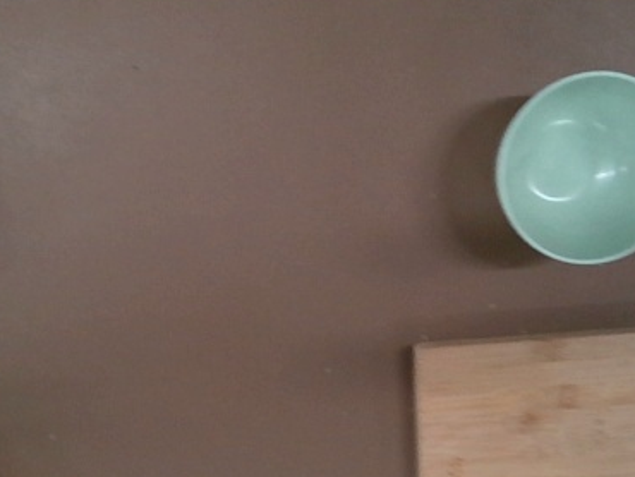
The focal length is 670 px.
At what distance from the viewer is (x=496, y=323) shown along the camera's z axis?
49.1cm

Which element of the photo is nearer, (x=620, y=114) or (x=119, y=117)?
(x=620, y=114)

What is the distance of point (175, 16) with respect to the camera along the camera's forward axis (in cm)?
45.9

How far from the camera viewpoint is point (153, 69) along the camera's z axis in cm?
46.3

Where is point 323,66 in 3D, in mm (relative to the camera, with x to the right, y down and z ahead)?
(4, -118, 465)

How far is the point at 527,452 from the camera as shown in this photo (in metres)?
0.491

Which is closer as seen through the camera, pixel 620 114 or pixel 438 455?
pixel 620 114

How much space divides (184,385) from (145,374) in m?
0.031

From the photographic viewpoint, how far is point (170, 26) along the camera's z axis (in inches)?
18.11

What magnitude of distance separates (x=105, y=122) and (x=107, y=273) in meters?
0.108

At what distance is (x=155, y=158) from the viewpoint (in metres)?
0.471

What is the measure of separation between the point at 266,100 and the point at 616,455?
368 millimetres

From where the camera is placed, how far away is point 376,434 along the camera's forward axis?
0.500 metres

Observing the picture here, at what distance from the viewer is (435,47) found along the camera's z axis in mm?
465

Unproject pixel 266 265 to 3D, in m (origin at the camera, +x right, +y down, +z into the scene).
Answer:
(-0.037, 0.020, 0.482)

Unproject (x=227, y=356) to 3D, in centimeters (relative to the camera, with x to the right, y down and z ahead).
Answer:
(-6.7, 8.8, 49.0)

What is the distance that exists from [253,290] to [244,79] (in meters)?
0.149

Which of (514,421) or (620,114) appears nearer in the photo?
(620,114)

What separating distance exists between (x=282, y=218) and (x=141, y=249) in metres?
0.104

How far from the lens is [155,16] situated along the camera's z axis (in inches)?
18.08

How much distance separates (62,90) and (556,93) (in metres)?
0.330
